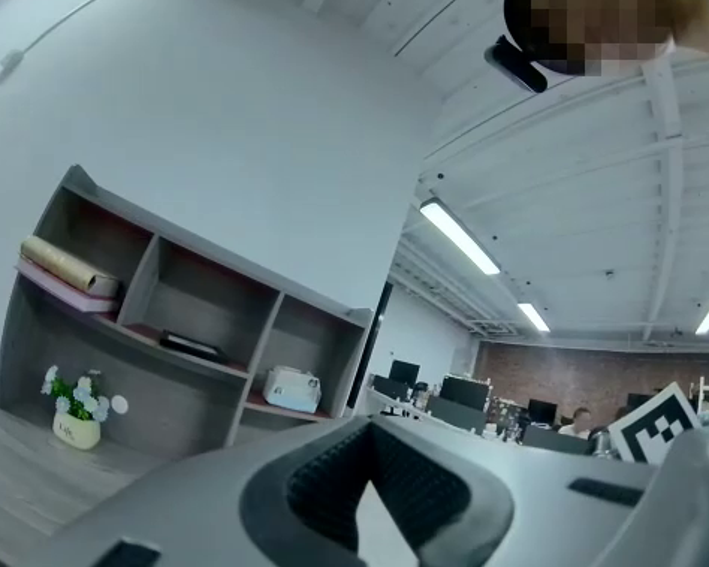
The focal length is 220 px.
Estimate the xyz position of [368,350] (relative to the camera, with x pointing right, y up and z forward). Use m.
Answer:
(0.229, -1.101, 3.543)

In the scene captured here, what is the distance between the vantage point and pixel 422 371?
390.4cm

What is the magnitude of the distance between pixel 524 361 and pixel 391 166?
4749 mm

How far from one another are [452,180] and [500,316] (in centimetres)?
314.8

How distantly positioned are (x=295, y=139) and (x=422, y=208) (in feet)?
4.112

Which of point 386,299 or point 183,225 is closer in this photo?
point 183,225

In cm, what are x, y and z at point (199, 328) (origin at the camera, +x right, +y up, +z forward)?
(-39.6, -10.6, 50.4)

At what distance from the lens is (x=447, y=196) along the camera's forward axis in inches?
78.73

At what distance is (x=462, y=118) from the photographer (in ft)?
4.220

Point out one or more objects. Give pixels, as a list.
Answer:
- paper roll [71,267]

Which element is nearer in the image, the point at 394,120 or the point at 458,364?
the point at 394,120

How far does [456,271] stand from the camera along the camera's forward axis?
3.091 metres

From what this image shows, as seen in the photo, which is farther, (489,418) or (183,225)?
(489,418)

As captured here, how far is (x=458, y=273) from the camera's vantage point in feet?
10.232

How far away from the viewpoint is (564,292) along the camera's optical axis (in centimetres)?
242.0

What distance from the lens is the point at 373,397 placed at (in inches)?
129.74

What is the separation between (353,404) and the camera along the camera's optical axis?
127.72 inches

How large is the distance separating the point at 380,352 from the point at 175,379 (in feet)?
11.023
